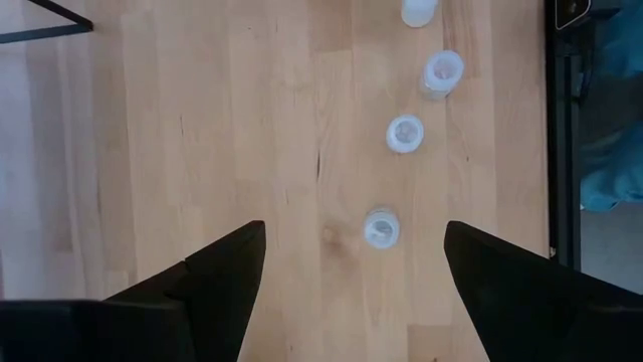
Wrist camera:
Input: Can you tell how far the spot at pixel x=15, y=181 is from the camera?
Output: Approx. 0.432 metres
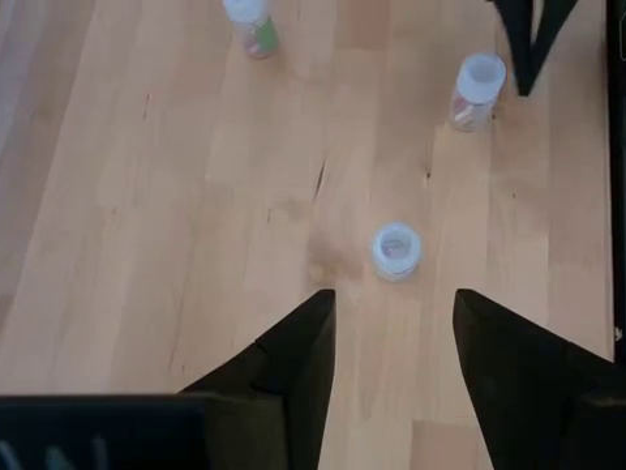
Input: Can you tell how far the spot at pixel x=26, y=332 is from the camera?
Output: Approx. 0.359 metres
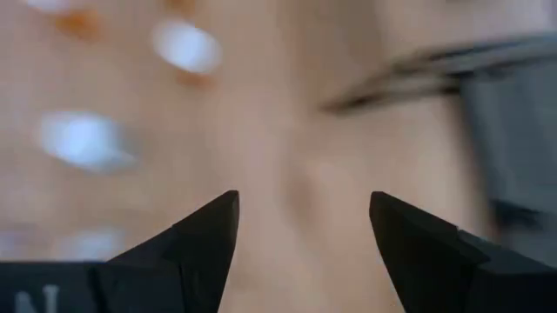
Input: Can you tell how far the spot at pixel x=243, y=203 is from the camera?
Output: Approx. 0.339 metres
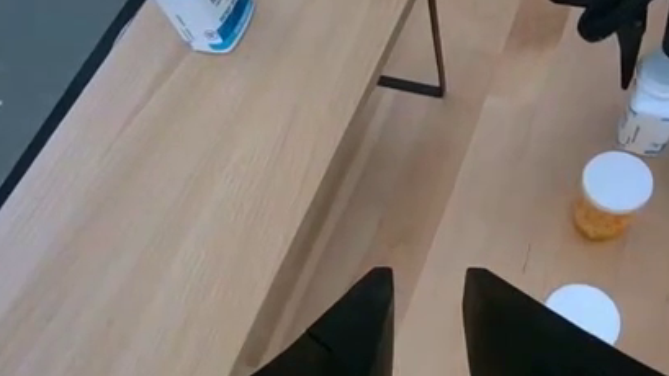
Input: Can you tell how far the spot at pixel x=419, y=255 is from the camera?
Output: Approx. 0.423 metres
